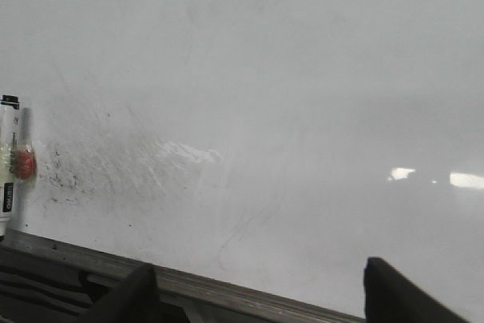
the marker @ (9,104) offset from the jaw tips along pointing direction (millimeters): 273
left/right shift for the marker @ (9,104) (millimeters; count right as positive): -228
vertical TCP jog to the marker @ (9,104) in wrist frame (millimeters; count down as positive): -10
